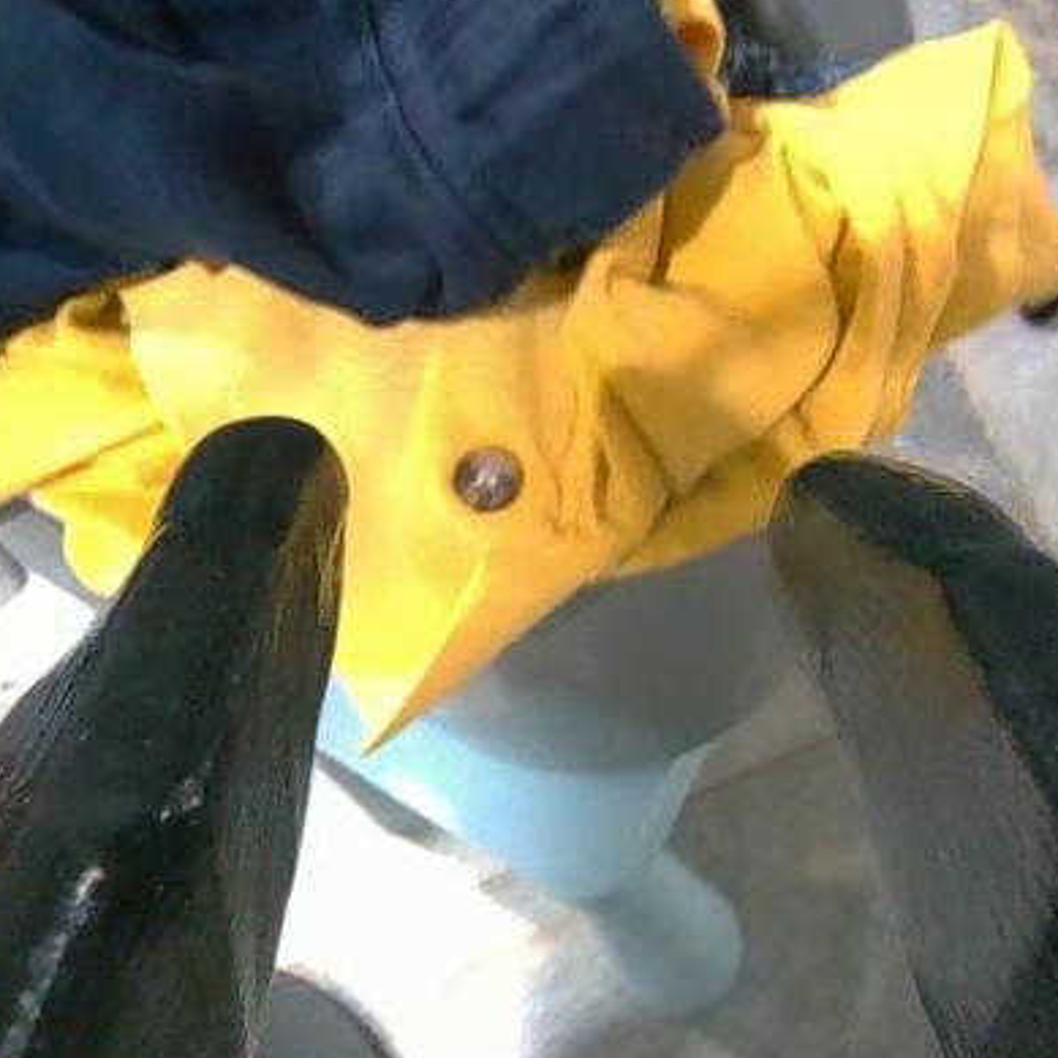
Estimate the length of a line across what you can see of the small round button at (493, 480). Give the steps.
Physical size ≈ 1.2 cm
Edges: (452, 480), (520, 480)
Size in the image = 520 − 452 = 68 px
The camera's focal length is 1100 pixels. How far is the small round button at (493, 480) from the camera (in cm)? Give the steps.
Distance from the camera = focal length × physical size / size in the image = 1100 × 1.2 / 68 = 19.4 cm
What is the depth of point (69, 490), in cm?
22.5
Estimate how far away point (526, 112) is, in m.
0.166
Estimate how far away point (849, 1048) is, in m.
0.668
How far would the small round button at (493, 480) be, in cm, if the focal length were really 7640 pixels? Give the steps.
Distance from the camera = focal length × physical size / size in the image = 7640 × 1.2 / 68 = 134.8 cm
